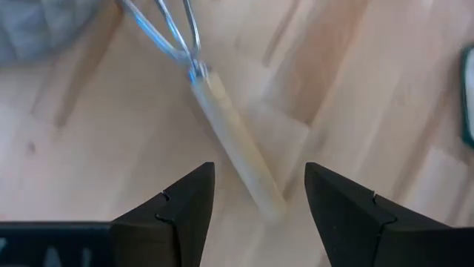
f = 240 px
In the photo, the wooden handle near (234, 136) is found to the left of the gripper.
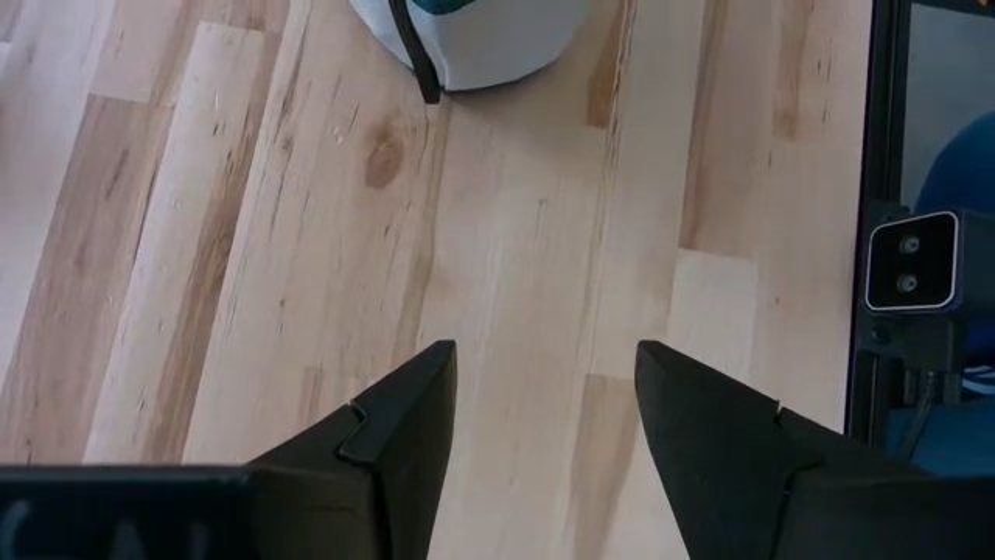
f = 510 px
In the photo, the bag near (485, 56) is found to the left of the gripper.
